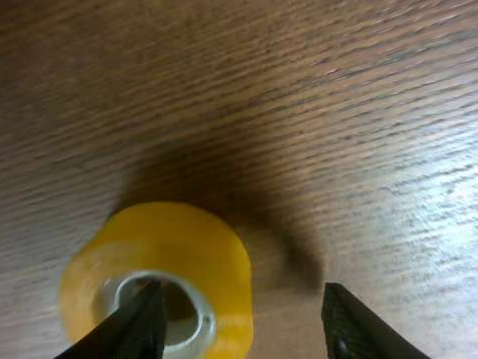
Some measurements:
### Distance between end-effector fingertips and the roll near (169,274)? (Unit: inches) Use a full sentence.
Measured at the fingertips, my distance to the roll near (169,274) is 1.1 inches.

